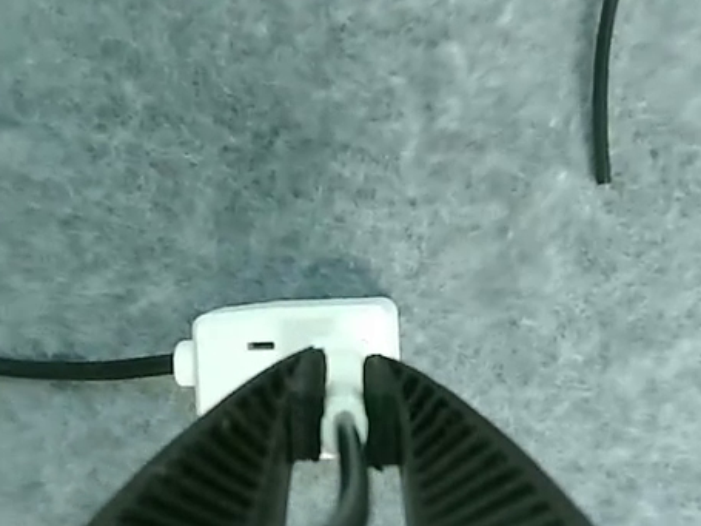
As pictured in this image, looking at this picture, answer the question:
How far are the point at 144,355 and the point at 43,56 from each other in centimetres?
8.2

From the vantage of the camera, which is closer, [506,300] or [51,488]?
[506,300]

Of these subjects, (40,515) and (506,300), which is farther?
(40,515)

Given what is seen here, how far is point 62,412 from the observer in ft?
0.635

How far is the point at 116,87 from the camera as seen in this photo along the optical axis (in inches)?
7.27

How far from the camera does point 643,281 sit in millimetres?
168

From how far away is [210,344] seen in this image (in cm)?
16.7

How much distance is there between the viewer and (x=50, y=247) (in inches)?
7.50

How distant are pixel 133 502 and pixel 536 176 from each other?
12.1cm

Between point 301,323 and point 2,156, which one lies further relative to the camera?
point 2,156

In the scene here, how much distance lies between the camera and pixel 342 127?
17.7 centimetres

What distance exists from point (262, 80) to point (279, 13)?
0.058ft

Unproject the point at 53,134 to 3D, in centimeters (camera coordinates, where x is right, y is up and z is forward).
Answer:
(-7.8, 3.4, 18.8)

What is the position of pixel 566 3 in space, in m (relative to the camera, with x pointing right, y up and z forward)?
(0.053, 0.064, 0.167)

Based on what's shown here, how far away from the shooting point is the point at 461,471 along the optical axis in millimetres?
98

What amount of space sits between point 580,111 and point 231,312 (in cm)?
9.8

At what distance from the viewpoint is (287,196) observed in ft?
0.591

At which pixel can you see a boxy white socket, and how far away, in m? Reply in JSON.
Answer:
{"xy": [275, 332], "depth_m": 0.163}
